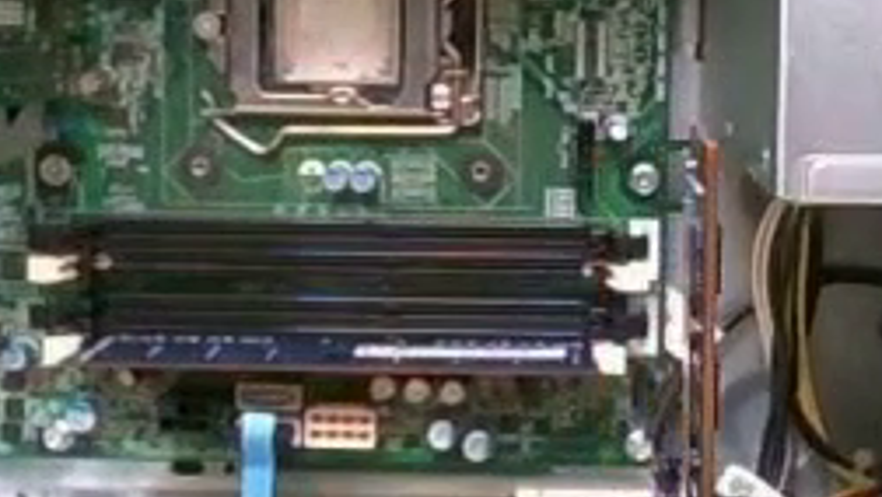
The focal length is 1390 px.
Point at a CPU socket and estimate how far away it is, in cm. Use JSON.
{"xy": [348, 33], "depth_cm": 36.5}
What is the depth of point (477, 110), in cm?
36.9
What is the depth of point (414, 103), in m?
0.366
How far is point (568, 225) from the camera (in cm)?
36.8
